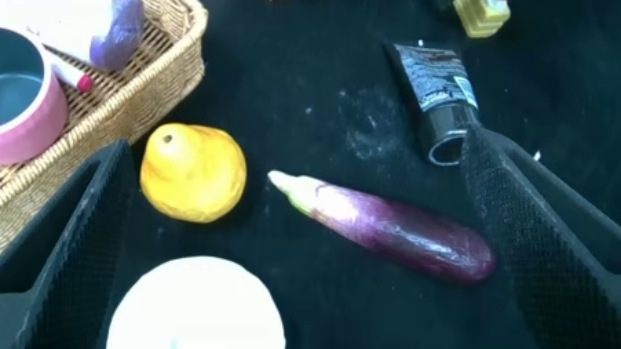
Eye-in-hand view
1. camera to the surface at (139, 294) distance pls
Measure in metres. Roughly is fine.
About 0.26 metres
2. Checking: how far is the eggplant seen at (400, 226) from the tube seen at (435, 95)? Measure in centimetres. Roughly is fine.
About 12 centimetres
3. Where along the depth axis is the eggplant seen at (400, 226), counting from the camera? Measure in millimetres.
About 322 millimetres
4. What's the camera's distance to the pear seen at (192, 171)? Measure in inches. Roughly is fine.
About 11 inches
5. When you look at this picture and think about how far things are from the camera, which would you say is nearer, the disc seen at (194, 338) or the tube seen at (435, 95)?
The disc
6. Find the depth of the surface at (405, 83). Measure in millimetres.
About 394 millimetres
